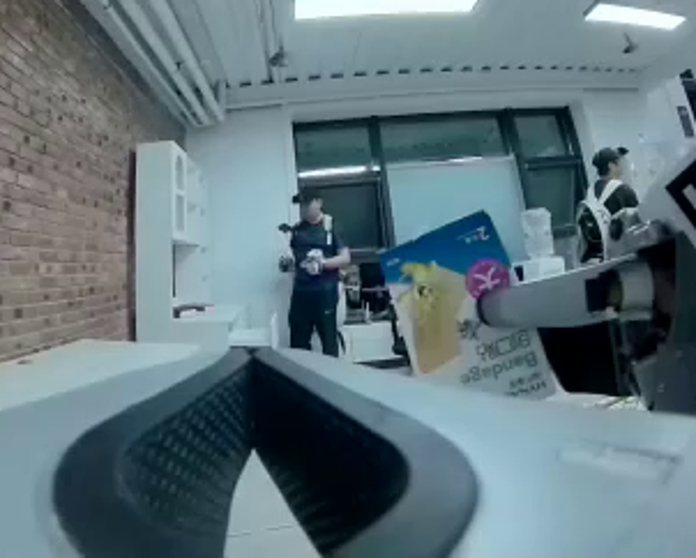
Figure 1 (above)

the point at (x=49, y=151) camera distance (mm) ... 1080
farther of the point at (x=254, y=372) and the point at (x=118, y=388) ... point at (x=254, y=372)
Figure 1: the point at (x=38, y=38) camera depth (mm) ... 847
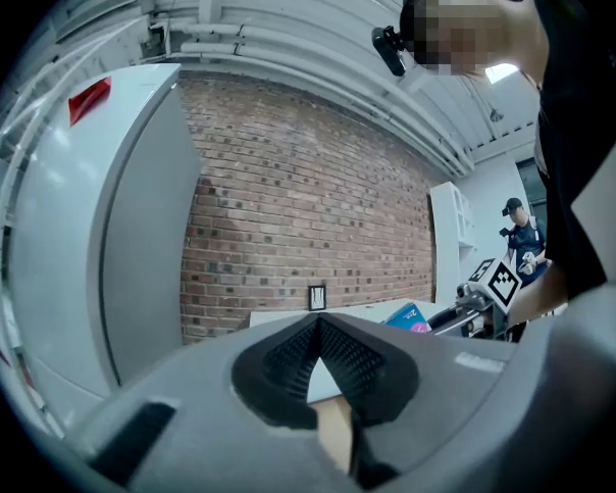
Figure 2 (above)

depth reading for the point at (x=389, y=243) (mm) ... 1187
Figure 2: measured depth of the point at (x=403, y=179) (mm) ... 1358
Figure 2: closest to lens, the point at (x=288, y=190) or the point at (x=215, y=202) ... point at (x=215, y=202)
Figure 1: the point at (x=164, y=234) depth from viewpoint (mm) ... 1945
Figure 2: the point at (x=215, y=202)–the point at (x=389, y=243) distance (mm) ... 1284
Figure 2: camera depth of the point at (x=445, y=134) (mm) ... 1156
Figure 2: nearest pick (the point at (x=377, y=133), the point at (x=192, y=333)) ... point at (x=192, y=333)
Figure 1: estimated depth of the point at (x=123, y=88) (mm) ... 1729
